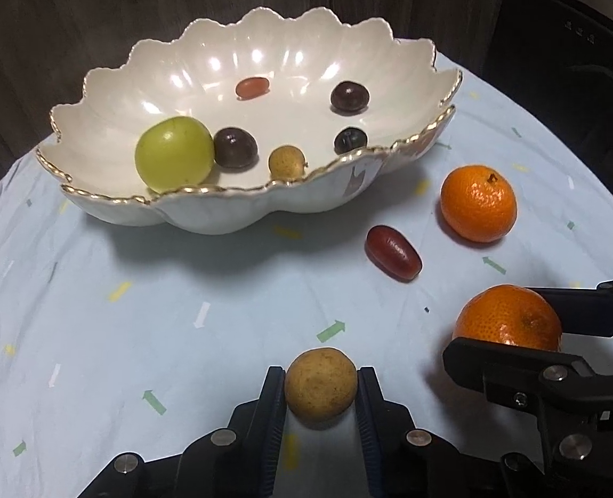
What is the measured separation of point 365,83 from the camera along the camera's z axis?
25.5cm

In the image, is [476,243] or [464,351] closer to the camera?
[464,351]

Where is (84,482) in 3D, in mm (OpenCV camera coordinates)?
(-107, 103, 97)

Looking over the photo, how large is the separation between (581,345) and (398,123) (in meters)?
0.184

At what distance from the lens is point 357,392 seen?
105 millimetres

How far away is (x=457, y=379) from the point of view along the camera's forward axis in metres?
0.101

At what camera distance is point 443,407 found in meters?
0.121

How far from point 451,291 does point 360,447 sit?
9.0 cm

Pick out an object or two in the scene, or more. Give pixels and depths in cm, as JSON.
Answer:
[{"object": "small tan fruit", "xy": [320, 388], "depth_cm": 9.9}]

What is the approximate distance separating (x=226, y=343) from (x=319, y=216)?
0.088 meters

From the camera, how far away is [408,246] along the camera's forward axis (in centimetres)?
15.9

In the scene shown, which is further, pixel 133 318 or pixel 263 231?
pixel 263 231

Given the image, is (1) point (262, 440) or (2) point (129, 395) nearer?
(1) point (262, 440)

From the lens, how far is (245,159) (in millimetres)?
199

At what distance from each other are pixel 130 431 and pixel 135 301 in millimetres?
68

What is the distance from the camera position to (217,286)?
161mm

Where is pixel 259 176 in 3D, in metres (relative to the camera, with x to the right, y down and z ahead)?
(-0.029, -0.046, 0.202)

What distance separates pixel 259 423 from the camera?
81mm
